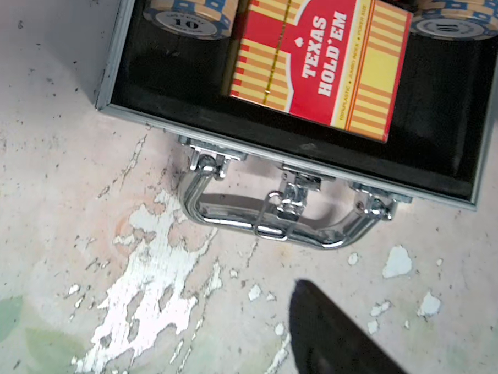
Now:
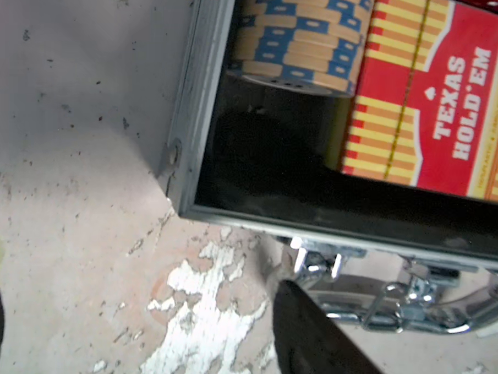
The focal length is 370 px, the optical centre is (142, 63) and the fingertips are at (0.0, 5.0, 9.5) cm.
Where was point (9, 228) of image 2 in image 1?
[4, 173]
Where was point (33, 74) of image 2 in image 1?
[24, 54]
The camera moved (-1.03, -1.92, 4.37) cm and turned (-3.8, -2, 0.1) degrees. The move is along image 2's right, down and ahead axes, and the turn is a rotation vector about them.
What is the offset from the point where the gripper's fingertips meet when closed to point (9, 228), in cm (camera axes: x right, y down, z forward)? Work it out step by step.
Same point in image 1: (4, 173)
Lens distortion: small
Without the rotation = (4, 173) rotated by (3.8, 2, -0.1) degrees = (21, 146)
Disparity in y = 146 - 228 = -82 px
Pixels from centre = 146 - 63 = 83 px
Depth = (focal length × move down - pixels from centre × move ahead) / disparity = (370 × (-1.92) - 83 × 4.37) / (-82) = (-710.4 - 362.71) / (-82) = -1073.11 / (-82) = 13.1 cm
Right of the camera ≈ -4.7 cm
Down from the camera ≈ 5.4 cm
Offset = (right, down, depth) - fingertips = (-4.7, 5.4, 13.1) - (0.0, 5.0, 9.5) = (-4.7, 0.4, 3.6) cm
Would closing now pinch that exact spot? no
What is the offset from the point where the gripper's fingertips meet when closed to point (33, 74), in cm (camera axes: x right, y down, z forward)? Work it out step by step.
Same point in image 1: (24, 54)
Lens distortion: small
Without the rotation = (24, 54) rotated by (3.8, 2, -0.1) degrees = (38, 30)
Disparity in y = 30 - 74 = -44 px
Pixels from centre = 30 - 63 = -33 px
Depth = (focal length × move down - pixels from centre × move ahead) / disparity = (370 × (-1.92) - (-33) × 4.37) / (-44) = (-710.4 - (-144.21)) / (-44) = -566.19 / (-44) = 12.9 cm
Right of the camera = (x - centre x) × depth / focal length = (33 - 142) × 12.9 / 370 = -3.8 cm
Down from the camera = (y - centre y) × depth / focal length = (74 - 63) × 12.9 / 370 = 0.4 cm
Offset = (right, down, depth) - fingertips = (-3.8, 0.4, 12.9) - (0.0, 5.0, 9.5) = (-3.8, -4.6, 3.4) cm
Would closing now pinch that exact spot? no
